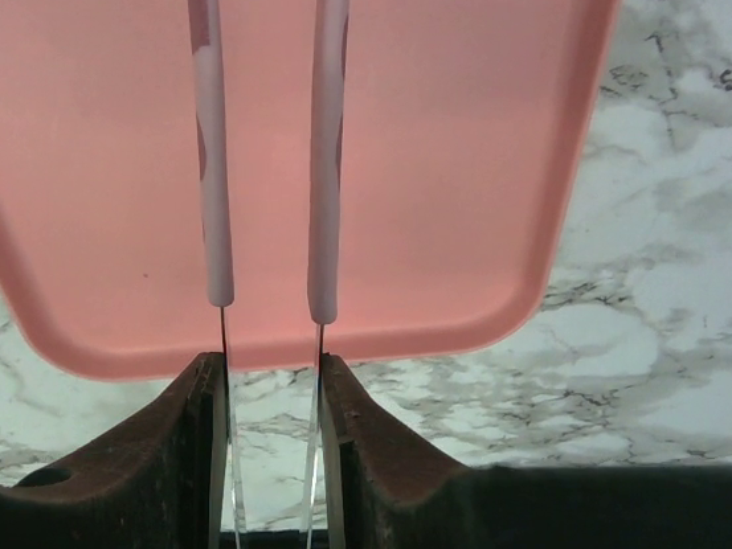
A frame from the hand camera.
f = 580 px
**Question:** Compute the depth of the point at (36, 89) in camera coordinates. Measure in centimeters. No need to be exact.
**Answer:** 18 centimeters from the camera.

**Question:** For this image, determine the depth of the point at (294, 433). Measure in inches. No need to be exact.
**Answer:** It's 12 inches away.

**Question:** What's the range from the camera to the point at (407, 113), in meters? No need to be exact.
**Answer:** About 0.20 meters.

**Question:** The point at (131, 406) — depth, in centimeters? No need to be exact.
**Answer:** 28 centimeters from the camera.

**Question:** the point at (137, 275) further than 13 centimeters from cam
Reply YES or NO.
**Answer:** YES

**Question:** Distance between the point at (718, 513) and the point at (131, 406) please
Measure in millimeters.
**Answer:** It comes to 292 millimeters.

